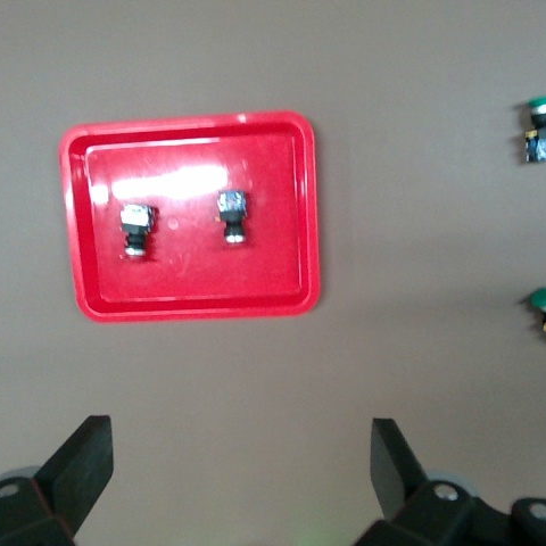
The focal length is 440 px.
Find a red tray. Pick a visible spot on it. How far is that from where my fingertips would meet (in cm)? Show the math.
Where the fingertips would meet: pixel (242, 444), depth ≈ 16.4 cm
Red tray: pixel (171, 165), depth ≈ 59.4 cm
Forward = object depth - fingertip depth = 59.4 - 16.4 = 43.0 cm
Right of the fingertips ≈ -12.3 cm
Down from the fingertips ≈ -21.4 cm
Total distance = √(forward² + right² + down²) = √(43.0² + (-12.3)² + (-21.4)²) = 49.6 cm
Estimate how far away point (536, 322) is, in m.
0.610
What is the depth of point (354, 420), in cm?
64.3
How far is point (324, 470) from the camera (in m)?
0.658
